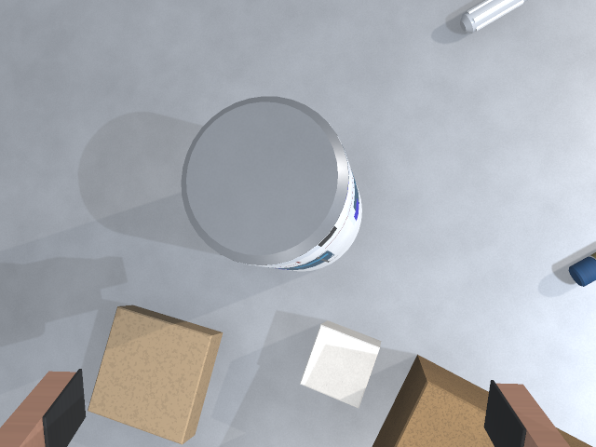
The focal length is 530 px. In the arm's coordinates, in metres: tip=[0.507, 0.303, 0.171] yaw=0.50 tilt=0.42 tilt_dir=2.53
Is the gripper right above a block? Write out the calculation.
Block: pixel (341, 363)
Going straight down, the gripper lands at: (345, 334)
Error right in the image ≈ -0.001 m
Error up in the image ≈ -0.015 m
Image right, in the arm's axes = (cos(yaw), sin(yaw)) = (cos(0.50), sin(0.50)) = (0.878, 0.479)
Image up, in the arm's axes = (-sin(yaw), cos(yaw)) = (-0.479, 0.878)
Move = error right × image right + error up × image up = -0.001 × (0.878, 0.479) + (-0.015) × (-0.479, 0.878) = (0.006, -0.014) m
Target = tip + move = (0.507, 0.303) + (0.006, -0.014) = (0.513, 0.289) m
Length of the move = √(0.006² + (-0.014)²) = 0.015 m
Lined up (within 0.02 m)? 0.015 < 0.02, so yes
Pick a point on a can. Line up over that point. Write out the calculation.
Can: pixel (271, 186)
Going straight down, the gripper lands at: (345, 334)
Error right in the image ≈ -0.026 m
Error up in the image ≈ 0.067 m
Image right, in the arm's axes = (cos(yaw), sin(yaw)) = (cos(0.50), sin(0.50)) = (0.878, 0.479)
Image up, in the arm's axes = (-sin(yaw), cos(yaw)) = (-0.479, 0.878)
Move = error right × image right + error up × image up = -0.026 × (0.878, 0.479) + 0.067 × (-0.479, 0.878) = (-0.055, 0.046) m
Target = tip + move = (0.507, 0.303) + (-0.055, 0.046) = (0.452, 0.349) m
Length of the move = √((-0.055)² + 0.046²) = 0.072 m
Lined up before the move (within 0.02 m)? 0.072 ≥ 0.02, so no
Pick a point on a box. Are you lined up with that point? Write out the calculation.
Box: pixel (155, 372)
Going straight down, the gripper lands at: (345, 334)
Error right in the image ≈ -0.113 m
Error up in the image ≈ -0.028 m
Image right, in the arm's axes = (cos(yaw), sin(yaw)) = (cos(0.50), sin(0.50)) = (0.878, 0.479)
Image up, in the arm's axes = (-sin(yaw), cos(yaw)) = (-0.479, 0.878)
Move = error right × image right + error up × image up = -0.113 × (0.878, 0.479) + (-0.028) × (-0.479, 0.878) = (-0.086, -0.079) m
Target = tip + move = (0.507, 0.303) + (-0.086, -0.079) = (0.421, 0.224) m
Length of the move = √((-0.086)² + (-0.079)²) = 0.117 m
Lined up (within 0.02 m)? 0.117 ≥ 0.02, so no
